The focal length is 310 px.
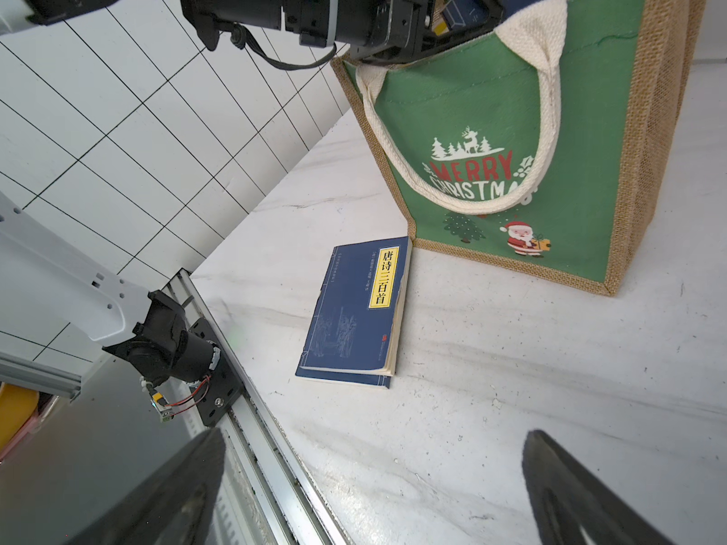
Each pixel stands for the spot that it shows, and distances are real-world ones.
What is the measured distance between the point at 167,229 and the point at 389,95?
60.7cm

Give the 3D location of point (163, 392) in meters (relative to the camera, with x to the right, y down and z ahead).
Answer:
(-0.327, 0.183, 0.510)

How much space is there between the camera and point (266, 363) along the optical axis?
458 millimetres

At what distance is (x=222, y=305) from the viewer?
57.7 cm

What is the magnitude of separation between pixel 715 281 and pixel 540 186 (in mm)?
186

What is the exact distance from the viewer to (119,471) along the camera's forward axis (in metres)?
0.47

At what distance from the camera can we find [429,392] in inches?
13.10

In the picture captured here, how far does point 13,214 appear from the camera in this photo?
28.9 cm

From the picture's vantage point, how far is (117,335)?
36.7cm

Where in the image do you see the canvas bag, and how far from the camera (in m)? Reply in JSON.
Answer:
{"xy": [561, 117], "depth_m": 0.213}

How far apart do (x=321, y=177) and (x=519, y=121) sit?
0.50 m

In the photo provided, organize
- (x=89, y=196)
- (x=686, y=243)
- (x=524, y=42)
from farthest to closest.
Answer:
(x=89, y=196) > (x=686, y=243) > (x=524, y=42)

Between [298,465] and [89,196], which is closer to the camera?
[298,465]

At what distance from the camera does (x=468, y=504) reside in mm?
268

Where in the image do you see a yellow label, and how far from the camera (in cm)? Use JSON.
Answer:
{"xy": [385, 277], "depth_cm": 41.3}

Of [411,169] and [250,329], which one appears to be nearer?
[411,169]

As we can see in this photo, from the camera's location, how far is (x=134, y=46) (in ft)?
1.75

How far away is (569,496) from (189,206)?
30.30 inches

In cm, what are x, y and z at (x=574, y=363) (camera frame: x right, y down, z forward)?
(20.3, 8.1, 28.8)
